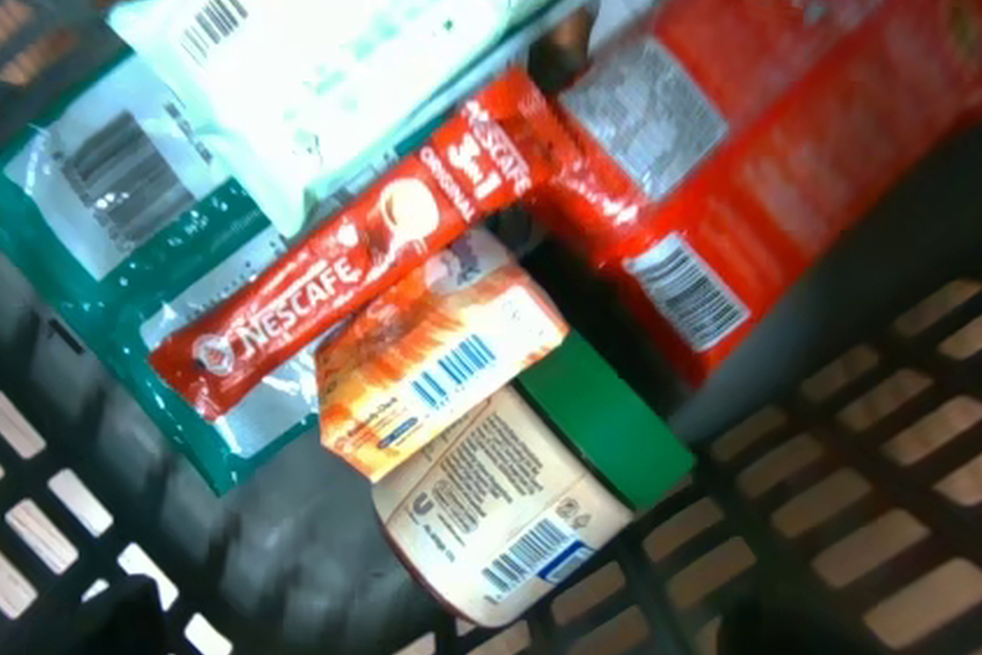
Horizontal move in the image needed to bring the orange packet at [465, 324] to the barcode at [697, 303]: right.
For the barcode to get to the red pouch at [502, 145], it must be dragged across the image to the left.
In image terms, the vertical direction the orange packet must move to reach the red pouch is up.
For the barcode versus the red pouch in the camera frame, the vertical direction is down.
